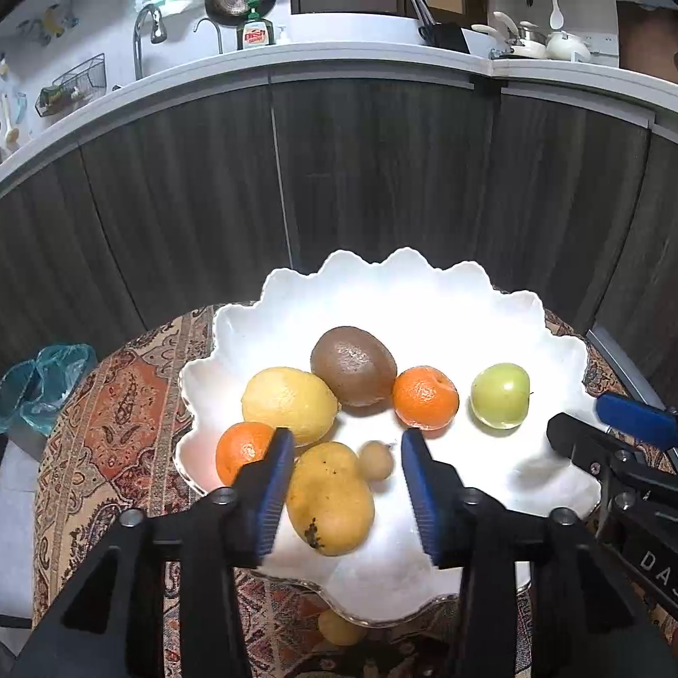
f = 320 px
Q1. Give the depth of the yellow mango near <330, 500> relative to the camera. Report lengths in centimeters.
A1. 15.5

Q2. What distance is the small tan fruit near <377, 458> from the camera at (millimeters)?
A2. 161

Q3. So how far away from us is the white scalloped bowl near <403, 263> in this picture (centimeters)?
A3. 29.0

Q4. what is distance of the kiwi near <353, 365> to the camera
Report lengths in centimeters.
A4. 21.7

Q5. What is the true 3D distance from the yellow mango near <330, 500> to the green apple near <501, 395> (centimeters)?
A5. 13.2

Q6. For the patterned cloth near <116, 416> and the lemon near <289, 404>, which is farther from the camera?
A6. patterned cloth

